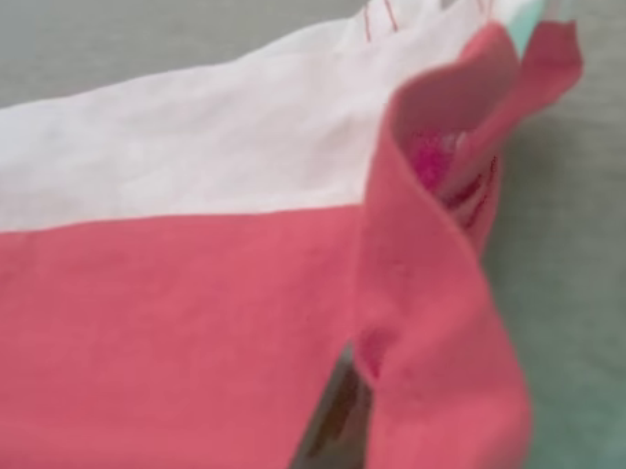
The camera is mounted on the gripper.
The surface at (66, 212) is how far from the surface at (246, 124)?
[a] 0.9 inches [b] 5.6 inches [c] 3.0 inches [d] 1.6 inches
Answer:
d
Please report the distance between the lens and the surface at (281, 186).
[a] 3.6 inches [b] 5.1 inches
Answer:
b
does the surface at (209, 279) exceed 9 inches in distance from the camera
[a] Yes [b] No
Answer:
b
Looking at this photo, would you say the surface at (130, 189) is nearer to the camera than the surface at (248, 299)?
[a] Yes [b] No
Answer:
b
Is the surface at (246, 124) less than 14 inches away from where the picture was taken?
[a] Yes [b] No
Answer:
a
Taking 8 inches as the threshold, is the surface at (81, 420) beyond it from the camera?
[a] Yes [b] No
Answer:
b
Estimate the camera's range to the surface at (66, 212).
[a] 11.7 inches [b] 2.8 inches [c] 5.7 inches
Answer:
c
